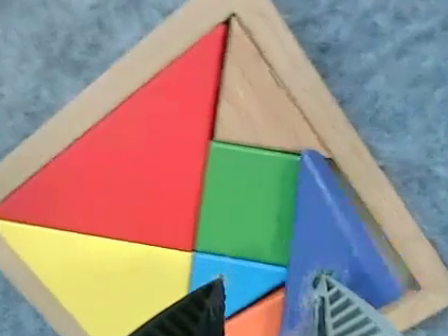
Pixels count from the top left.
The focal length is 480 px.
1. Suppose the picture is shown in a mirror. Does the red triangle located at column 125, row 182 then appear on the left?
no
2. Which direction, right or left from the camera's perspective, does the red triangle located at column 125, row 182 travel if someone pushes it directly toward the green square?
right
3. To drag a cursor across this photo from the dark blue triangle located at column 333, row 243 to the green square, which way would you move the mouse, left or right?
left
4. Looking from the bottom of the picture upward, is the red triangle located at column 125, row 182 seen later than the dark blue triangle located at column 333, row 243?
yes
